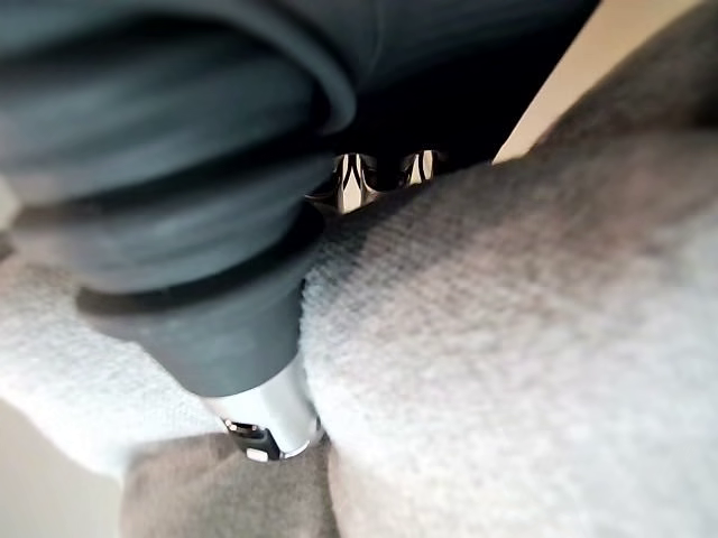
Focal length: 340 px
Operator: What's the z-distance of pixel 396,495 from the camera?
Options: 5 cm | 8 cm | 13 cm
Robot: 8 cm
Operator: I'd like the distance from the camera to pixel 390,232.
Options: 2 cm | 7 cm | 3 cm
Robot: 7 cm
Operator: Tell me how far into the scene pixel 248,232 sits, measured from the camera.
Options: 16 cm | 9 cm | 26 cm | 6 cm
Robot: 6 cm
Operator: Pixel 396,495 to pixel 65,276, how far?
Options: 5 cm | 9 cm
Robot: 9 cm
